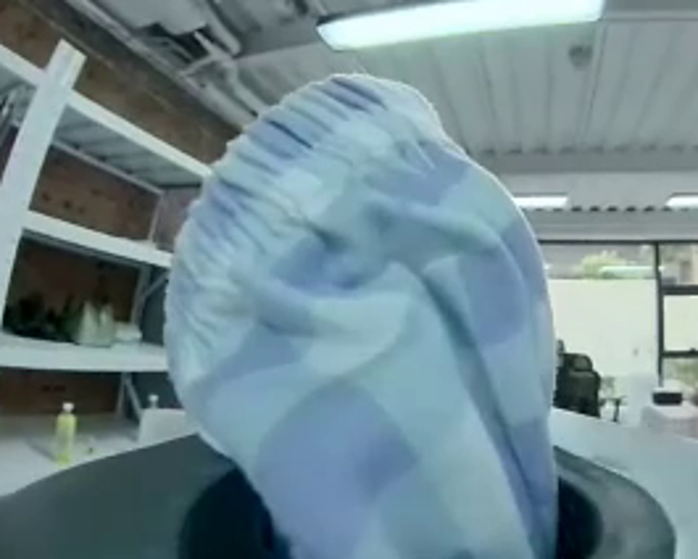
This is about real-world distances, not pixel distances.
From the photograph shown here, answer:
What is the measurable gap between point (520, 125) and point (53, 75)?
296.3 cm

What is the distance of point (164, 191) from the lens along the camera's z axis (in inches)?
88.69

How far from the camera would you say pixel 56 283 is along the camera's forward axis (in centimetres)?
177.9

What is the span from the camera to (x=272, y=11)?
6.391 ft

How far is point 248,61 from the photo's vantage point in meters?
2.15

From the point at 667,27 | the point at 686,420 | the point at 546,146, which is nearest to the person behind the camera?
the point at 667,27

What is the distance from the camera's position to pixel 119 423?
195.1cm

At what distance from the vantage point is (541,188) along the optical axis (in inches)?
138.56

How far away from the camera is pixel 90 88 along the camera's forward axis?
5.803ft

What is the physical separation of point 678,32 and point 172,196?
10.096 ft

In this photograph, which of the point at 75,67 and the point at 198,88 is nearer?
the point at 75,67

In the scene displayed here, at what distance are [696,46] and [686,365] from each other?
4.29 meters

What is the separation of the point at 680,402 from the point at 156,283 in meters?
3.54

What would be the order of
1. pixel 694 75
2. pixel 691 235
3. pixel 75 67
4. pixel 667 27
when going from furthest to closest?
pixel 691 235
pixel 694 75
pixel 667 27
pixel 75 67

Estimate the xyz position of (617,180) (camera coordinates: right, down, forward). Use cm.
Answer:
(248.0, -83.8, 309.9)

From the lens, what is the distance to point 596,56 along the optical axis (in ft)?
5.95

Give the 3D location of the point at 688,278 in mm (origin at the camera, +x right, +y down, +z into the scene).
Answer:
(4422, 181, 4197)

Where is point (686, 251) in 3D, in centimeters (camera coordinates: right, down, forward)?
(445.5, -17.7, 423.3)

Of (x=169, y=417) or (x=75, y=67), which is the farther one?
(x=169, y=417)

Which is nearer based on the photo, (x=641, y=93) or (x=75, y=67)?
(x=75, y=67)

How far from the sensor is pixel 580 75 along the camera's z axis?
2.03 m

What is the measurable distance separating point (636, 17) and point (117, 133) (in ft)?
7.27

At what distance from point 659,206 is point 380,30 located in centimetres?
469.8
